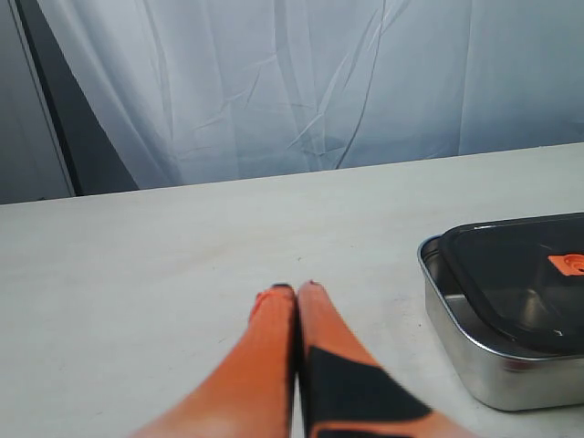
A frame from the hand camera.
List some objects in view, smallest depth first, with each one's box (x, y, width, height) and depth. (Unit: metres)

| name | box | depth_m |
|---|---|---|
| silver metal container | [418, 236, 166, 175] | 0.293 |
| black plastic lid | [439, 214, 145, 139] | 0.393 |
| white curtain | [39, 0, 545, 188] | 0.729 |

